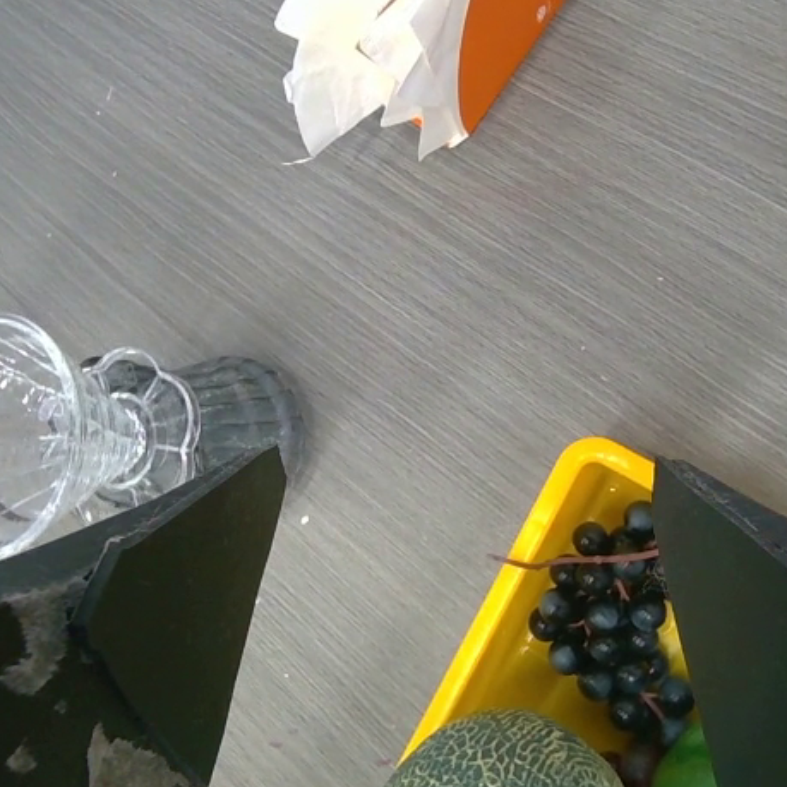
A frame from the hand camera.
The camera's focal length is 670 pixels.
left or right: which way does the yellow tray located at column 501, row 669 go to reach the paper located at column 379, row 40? Left
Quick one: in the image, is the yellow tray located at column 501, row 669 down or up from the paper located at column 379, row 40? Down
